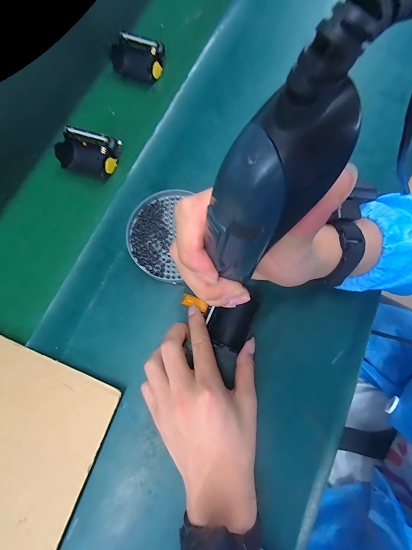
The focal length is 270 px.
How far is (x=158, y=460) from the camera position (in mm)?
287

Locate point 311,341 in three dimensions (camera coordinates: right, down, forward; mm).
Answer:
(125, 78, 316)

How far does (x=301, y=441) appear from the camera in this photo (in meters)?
0.29

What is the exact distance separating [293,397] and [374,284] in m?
0.15

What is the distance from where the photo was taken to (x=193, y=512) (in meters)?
0.23

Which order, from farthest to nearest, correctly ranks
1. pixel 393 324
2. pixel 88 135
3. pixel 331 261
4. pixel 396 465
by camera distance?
1. pixel 393 324
2. pixel 88 135
3. pixel 396 465
4. pixel 331 261

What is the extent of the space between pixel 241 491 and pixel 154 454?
107 millimetres

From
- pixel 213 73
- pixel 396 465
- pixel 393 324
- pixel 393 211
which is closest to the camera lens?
pixel 393 211

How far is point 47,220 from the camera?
0.36 metres

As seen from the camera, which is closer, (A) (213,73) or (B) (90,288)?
(B) (90,288)

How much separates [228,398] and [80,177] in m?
0.34

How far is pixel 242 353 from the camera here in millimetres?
284

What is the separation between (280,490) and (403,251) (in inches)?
10.61

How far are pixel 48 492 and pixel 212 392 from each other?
0.27 meters

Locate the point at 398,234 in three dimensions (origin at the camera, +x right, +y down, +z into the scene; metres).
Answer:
(0.177, -0.037, 0.245)

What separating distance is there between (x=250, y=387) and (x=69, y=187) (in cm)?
34.4

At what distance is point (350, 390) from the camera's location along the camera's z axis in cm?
30.1

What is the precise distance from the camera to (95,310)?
1.054 feet

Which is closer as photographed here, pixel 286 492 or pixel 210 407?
pixel 210 407

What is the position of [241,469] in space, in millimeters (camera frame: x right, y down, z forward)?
(31, 167, 230)

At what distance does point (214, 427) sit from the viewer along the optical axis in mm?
226

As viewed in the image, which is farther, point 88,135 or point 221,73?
point 221,73

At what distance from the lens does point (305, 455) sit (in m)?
0.29
